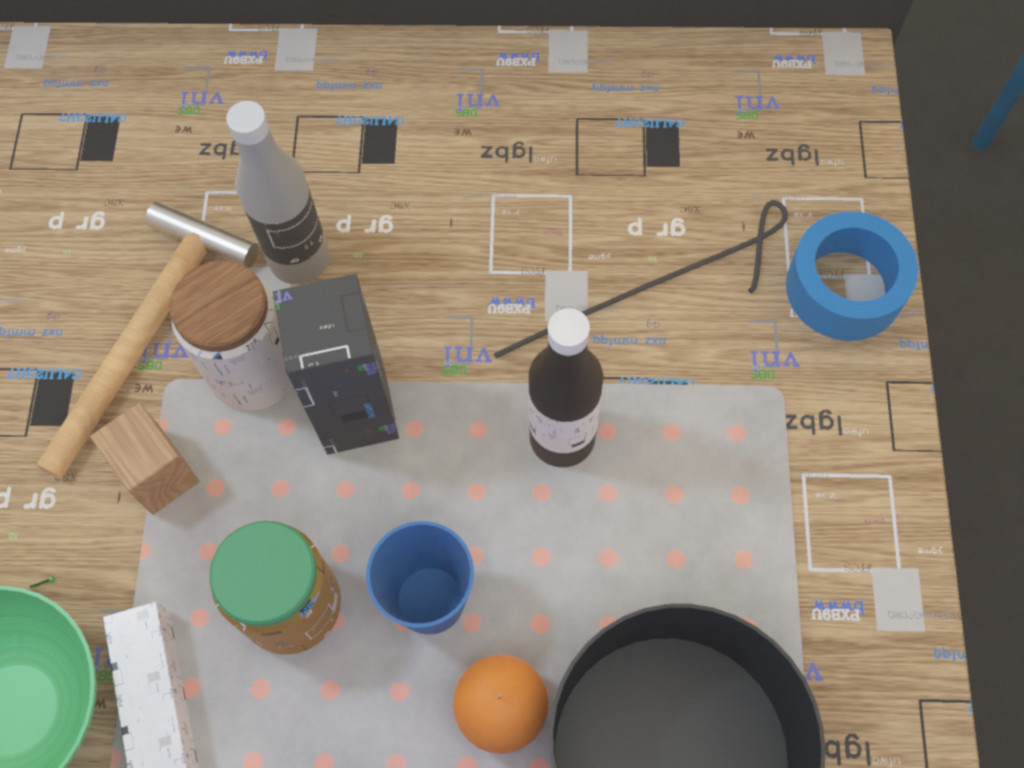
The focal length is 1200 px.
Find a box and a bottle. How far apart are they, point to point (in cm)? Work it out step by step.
Box: pixel (336, 363), depth: about 90.7 cm
Bottle: pixel (564, 393), depth: about 92.5 cm
Offset across the image: about 17.5 cm
Depth offset = 92.5 - 90.7 = 1.8 cm
Total distance = sqrt(offset across the image^2 + depth offset^2) = sqrt(17.5^2 + 1.8^2) = 17.6 cm
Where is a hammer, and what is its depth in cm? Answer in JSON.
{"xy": [143, 324], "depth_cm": 110.7}
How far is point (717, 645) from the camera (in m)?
0.985
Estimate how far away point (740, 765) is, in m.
0.965
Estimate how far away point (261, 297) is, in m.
0.980
